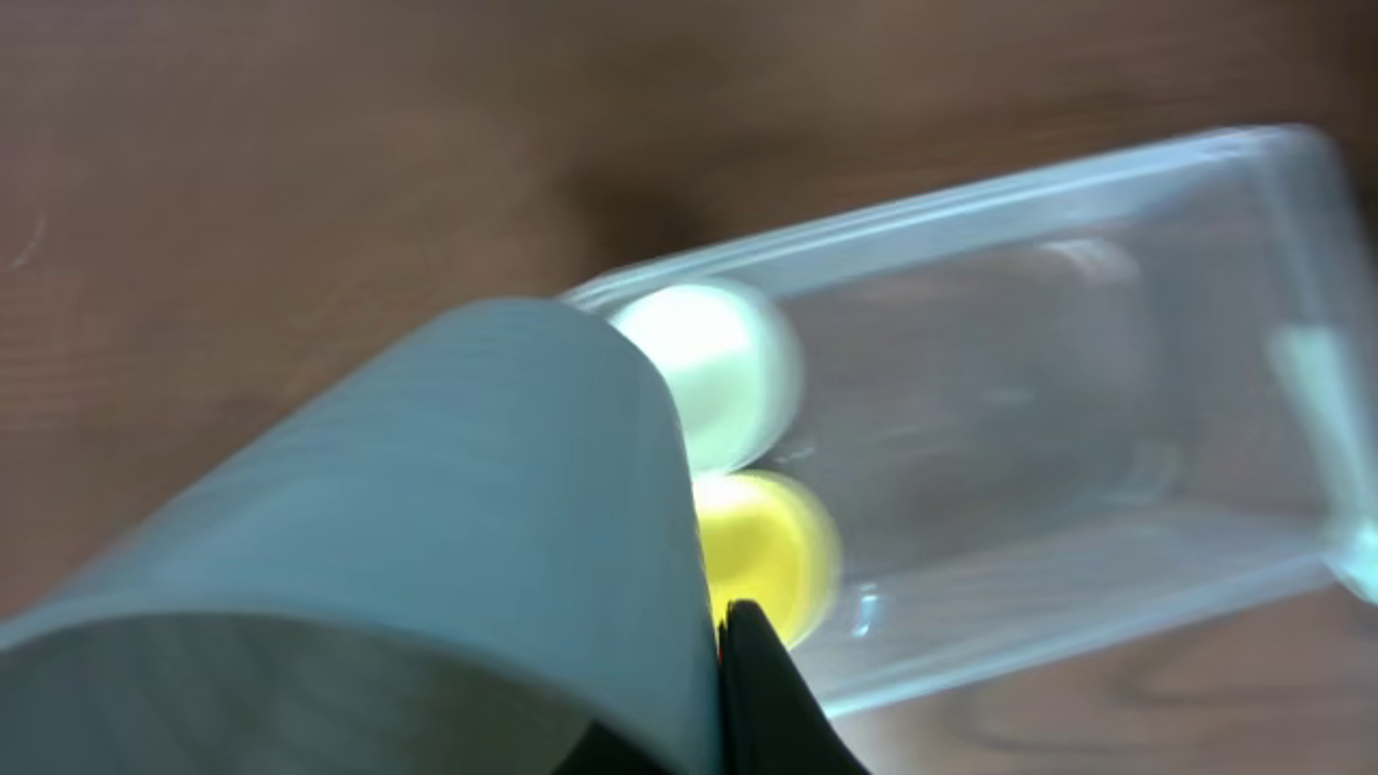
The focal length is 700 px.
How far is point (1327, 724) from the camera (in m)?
0.382
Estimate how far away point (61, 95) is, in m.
0.349
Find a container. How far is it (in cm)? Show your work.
Pixel: (1079, 440)
Opposite edges: (947, 192), (1053, 656)
Apparent size = √((1053 − 947)² + (656 − 192)²) = 476 px
Actual size ≈ 25.6 cm
Depth = focal length × actual size ÷ apparent size = 700 × 25.6 ÷ 476 = 37.6 cm
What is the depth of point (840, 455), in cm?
36.9
